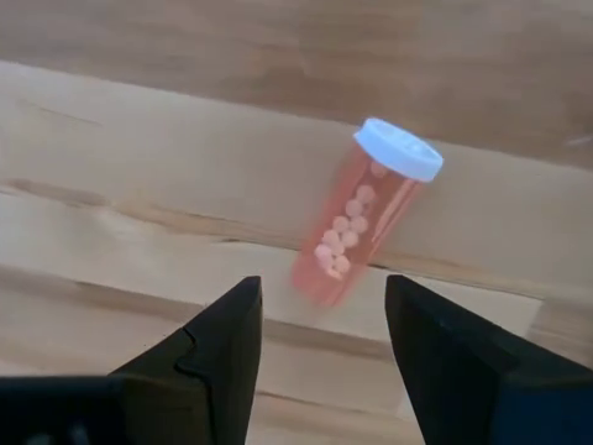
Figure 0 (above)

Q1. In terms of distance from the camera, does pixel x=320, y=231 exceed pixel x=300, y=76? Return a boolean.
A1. True

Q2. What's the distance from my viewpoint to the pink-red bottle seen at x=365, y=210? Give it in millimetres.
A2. 148 mm

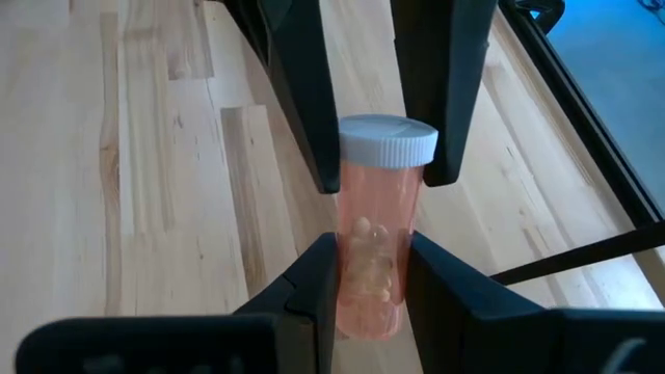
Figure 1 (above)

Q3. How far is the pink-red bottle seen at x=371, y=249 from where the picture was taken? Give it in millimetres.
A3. 92 mm

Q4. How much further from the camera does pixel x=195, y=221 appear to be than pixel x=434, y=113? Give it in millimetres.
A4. 174 mm

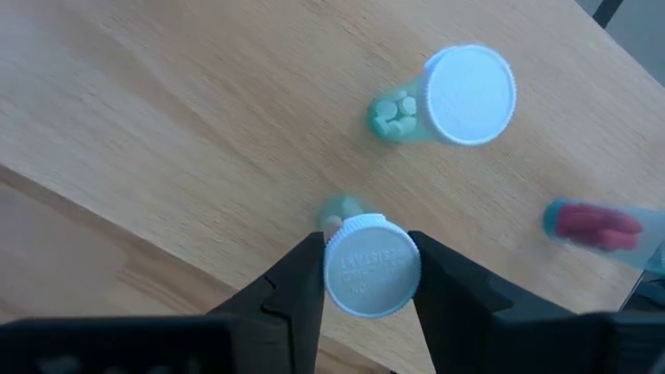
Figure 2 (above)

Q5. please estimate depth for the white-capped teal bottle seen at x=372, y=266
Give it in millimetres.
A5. 87 mm

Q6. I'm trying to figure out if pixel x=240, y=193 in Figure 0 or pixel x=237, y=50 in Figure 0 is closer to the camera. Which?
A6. Pixel x=237, y=50 in Figure 0

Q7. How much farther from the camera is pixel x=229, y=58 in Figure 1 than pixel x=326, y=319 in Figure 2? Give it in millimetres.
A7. 200 mm

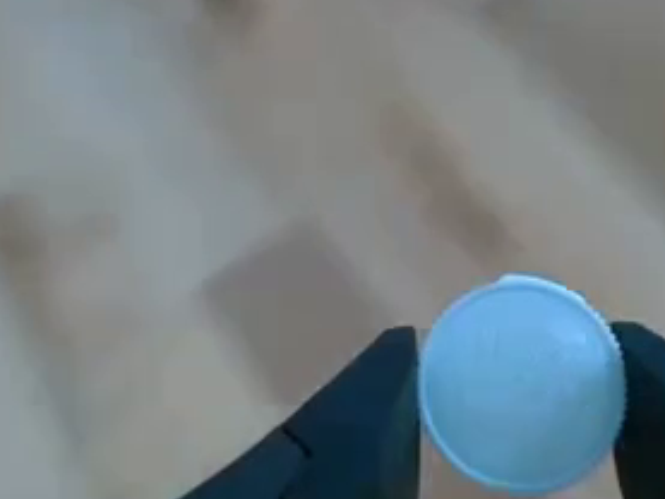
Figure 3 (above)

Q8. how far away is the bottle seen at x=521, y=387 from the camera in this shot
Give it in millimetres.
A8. 94 mm

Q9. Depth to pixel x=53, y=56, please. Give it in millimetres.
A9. 287 mm

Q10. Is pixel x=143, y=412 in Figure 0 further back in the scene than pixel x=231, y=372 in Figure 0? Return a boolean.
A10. False

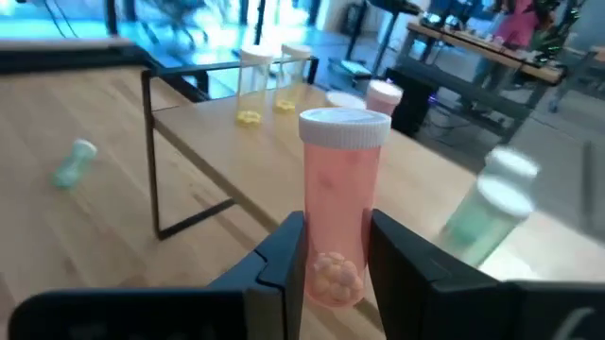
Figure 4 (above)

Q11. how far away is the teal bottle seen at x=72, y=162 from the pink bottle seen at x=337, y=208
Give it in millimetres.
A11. 397 mm

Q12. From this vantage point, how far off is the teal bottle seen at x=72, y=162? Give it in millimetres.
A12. 360 mm

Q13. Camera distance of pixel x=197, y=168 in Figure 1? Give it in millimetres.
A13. 296 mm

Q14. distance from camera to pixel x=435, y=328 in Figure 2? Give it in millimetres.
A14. 83 mm

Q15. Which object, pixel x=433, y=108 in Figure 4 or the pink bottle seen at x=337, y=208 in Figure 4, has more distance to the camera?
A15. Pixel x=433, y=108 in Figure 4

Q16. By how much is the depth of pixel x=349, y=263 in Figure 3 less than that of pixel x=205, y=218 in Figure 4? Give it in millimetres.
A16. 125 mm

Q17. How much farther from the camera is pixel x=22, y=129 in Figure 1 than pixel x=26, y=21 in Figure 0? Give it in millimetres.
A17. 151 mm

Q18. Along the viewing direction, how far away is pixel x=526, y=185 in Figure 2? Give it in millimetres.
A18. 166 mm

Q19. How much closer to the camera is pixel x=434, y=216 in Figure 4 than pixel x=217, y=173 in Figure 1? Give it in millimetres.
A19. 72 mm

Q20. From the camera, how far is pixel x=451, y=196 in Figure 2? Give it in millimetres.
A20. 158 mm

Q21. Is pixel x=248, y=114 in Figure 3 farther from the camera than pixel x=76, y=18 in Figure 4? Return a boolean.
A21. False

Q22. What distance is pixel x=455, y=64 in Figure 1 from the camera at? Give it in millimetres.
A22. 93 mm

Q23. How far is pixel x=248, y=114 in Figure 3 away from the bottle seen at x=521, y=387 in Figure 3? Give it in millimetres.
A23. 191 mm

